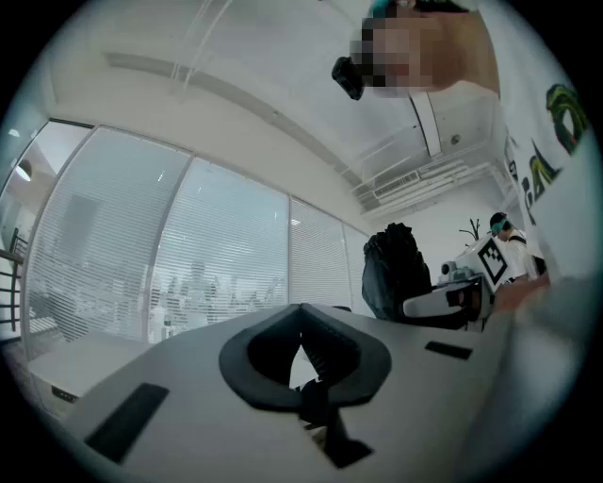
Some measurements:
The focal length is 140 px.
- Depth-wise, how much farther is pixel (386,182) than the umbrella located at (393,271) (m)? Tell me briefly.
- By about 2.52 m.
- How far are the umbrella located at (393,271) and pixel (340,254) from each other (m)? Tell me briefly.
- The distance is about 2.01 m.
- How far is pixel (243,143) from where the picture was taken (m)? Tell me briefly.
- The camera is 1.40 m from pixel (243,143).
- What is the depth value of pixel (340,254) (m)? Tell me briefly.
- The camera is 2.15 m from pixel (340,254).
- How far into the scene is pixel (346,285), counting from the camera (m)? Tell me briefly.
- Looks like 2.03 m.
